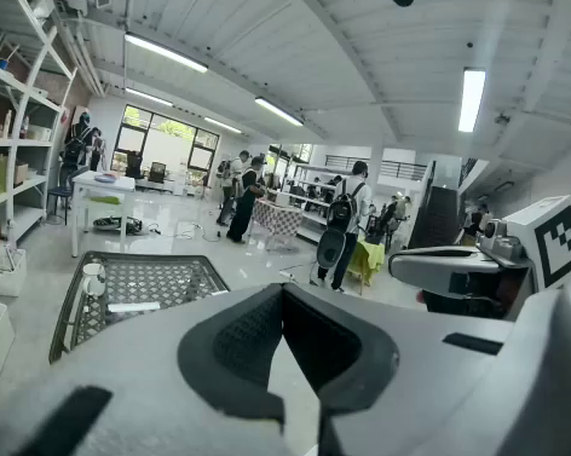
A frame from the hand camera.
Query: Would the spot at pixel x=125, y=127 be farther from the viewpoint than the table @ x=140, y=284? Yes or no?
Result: yes
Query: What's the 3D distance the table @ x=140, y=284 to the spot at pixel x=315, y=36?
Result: 8.6 ft
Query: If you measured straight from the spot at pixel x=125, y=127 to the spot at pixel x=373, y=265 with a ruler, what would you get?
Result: 21.5 ft
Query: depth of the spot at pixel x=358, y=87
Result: 7.0 ft
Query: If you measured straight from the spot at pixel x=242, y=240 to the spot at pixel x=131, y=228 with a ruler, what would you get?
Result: 6.1 ft
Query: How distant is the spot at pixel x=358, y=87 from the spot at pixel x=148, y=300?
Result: 10.7 ft
